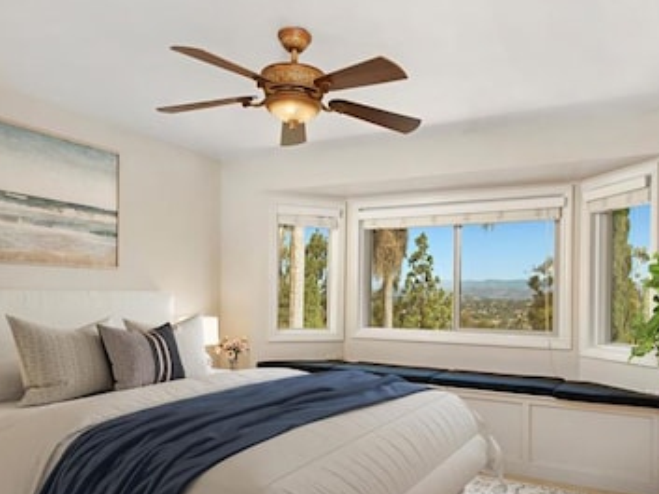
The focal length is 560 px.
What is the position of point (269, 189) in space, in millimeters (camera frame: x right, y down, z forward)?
(-543, -529, 5280)

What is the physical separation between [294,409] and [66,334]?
147 centimetres

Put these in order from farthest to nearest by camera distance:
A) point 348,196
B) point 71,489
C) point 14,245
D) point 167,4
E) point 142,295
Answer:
point 348,196
point 142,295
point 14,245
point 167,4
point 71,489

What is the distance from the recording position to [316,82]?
2.59m

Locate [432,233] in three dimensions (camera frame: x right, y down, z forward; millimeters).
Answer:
(973, -116, 5235)

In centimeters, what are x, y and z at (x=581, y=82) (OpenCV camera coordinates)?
(151, -97, 331)

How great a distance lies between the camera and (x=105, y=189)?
4374mm

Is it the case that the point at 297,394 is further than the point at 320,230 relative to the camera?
No

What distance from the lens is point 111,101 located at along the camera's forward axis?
3953 mm

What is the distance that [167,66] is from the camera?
130 inches

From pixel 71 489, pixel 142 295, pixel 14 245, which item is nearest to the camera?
pixel 71 489

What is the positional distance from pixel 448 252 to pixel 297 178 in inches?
60.7

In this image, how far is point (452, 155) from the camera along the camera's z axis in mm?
4404

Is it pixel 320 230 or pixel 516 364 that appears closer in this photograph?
pixel 516 364

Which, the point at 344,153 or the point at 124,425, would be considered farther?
the point at 344,153

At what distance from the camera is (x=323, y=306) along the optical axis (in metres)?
5.52

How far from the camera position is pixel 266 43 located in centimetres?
294

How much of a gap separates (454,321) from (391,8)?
315 centimetres

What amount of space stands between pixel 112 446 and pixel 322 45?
2.10 meters

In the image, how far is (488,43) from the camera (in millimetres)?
2849

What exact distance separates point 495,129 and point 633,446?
2421 millimetres

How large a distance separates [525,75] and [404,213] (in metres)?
2.16

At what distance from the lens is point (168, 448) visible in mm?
2050
